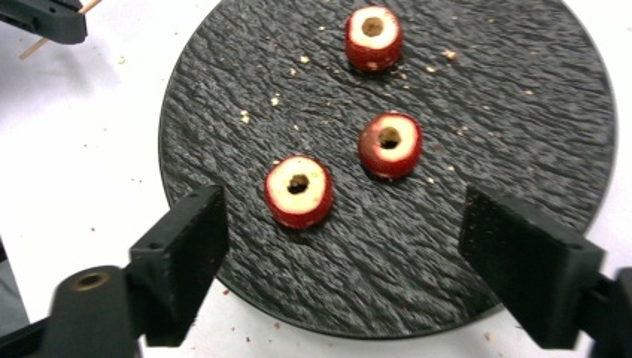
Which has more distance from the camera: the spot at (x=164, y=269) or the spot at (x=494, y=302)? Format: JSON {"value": "spot at (x=494, y=302)"}
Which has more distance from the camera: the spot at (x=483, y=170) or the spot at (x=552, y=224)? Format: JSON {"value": "spot at (x=483, y=170)"}
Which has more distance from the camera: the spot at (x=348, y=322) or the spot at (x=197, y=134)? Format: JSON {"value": "spot at (x=197, y=134)"}
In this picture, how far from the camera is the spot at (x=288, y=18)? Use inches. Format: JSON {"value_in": 7.3}
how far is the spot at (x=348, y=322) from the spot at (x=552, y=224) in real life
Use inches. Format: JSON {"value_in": 3.3}
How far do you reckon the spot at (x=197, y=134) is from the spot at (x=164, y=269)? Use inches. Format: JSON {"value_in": 4.5}
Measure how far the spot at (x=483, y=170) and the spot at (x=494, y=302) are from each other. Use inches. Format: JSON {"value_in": 2.2}
